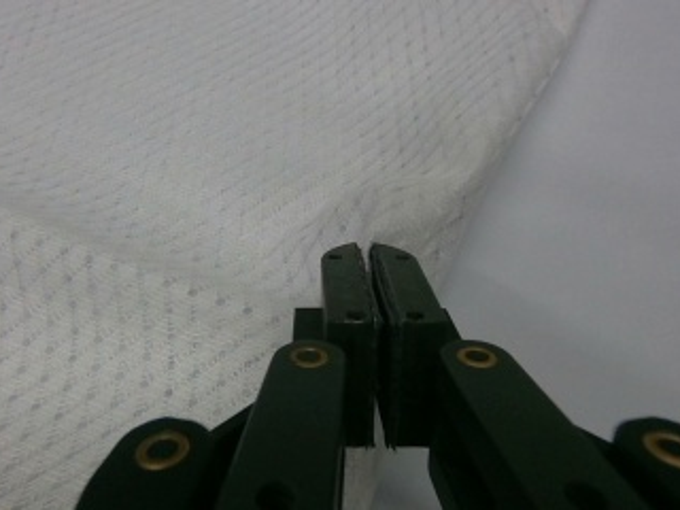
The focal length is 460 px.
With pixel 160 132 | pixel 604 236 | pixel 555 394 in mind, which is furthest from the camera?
pixel 160 132

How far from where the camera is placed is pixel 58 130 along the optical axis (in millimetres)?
160

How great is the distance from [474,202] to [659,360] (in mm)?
63

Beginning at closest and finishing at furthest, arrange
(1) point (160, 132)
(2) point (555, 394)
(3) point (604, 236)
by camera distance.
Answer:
(2) point (555, 394)
(3) point (604, 236)
(1) point (160, 132)

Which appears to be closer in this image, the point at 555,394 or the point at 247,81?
the point at 555,394

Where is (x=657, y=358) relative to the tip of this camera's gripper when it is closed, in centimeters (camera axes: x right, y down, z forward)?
(7.7, 2.0, 0.9)

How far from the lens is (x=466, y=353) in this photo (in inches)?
2.78

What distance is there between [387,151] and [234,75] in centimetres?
6.8

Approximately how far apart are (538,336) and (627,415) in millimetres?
27

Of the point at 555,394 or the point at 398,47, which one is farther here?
the point at 398,47

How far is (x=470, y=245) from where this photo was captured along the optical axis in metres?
0.130

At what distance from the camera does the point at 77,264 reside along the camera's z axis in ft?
0.371

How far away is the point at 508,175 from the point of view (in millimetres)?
144

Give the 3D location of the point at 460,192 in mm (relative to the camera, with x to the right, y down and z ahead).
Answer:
(34, -18, 134)

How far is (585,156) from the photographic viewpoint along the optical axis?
14.9 centimetres

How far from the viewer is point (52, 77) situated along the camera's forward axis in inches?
6.66

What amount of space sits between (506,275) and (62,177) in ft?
0.465

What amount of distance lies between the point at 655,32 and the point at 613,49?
21 mm

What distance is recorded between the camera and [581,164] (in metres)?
0.147

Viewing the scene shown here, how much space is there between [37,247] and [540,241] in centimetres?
13.5

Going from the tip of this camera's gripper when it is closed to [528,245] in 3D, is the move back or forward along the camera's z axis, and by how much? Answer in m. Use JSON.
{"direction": "forward", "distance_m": 0.021}

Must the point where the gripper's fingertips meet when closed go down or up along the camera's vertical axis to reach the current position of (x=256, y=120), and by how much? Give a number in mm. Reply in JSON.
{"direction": "up", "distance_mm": 54}

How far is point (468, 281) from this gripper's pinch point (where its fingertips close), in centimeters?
3.4

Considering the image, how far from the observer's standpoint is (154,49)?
174 millimetres

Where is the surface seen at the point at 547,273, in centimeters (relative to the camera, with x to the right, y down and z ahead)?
(5.8, 0.5, 13.0)

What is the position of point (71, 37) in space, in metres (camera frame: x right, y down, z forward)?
(-0.105, -0.085, 0.175)

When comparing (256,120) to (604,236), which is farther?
(256,120)
